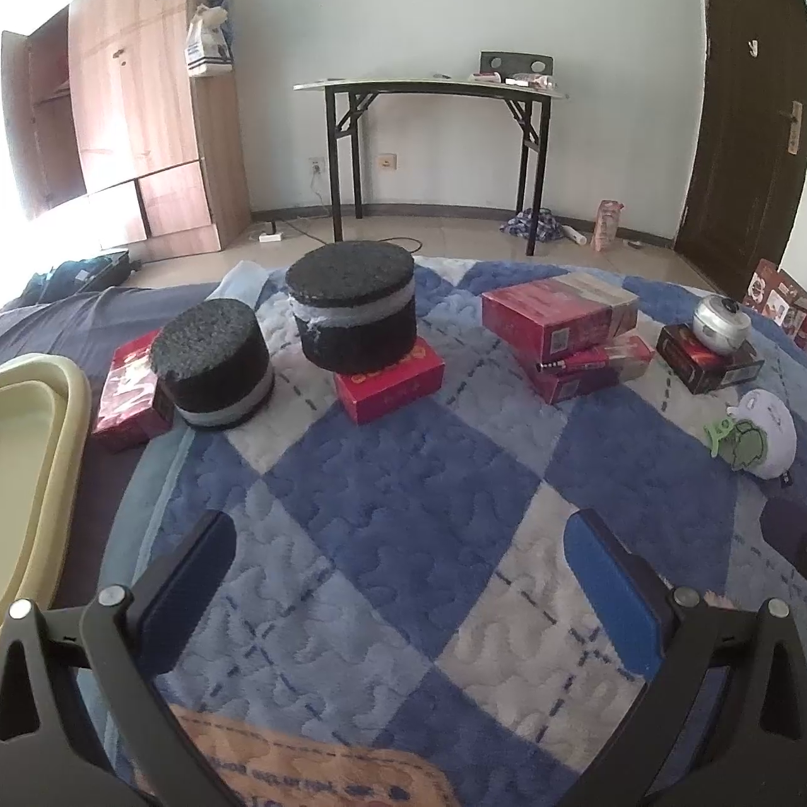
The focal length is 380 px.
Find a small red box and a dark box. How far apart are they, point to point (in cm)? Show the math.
Small red box: pixel (369, 398), depth: about 18.8 cm
Dark box: pixel (702, 370), depth: about 20.6 cm
Offset across the image: about 22.7 cm
Depth offset = 20.6 - 18.8 = 1.8 cm
Total distance = sqrt(offset across the image^2 + depth offset^2) = sqrt(22.7^2 + 1.8^2) = 22.8 cm
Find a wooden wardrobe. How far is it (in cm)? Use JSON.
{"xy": [155, 144], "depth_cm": 110.6}
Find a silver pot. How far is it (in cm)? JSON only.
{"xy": [723, 323], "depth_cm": 19.5}
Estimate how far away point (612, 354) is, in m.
0.199
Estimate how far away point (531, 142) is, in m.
1.255
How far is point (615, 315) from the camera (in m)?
0.193
